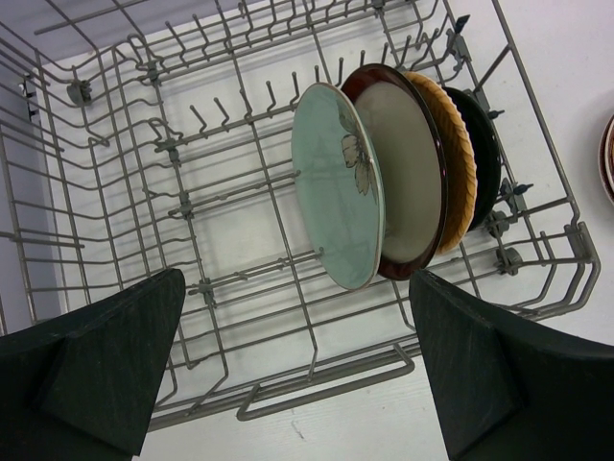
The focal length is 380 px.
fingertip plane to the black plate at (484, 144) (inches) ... 7.0
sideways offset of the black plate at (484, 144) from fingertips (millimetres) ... 155 right
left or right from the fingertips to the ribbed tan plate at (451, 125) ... right
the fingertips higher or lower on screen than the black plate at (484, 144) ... lower
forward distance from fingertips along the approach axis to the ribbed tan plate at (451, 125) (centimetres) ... 16.8
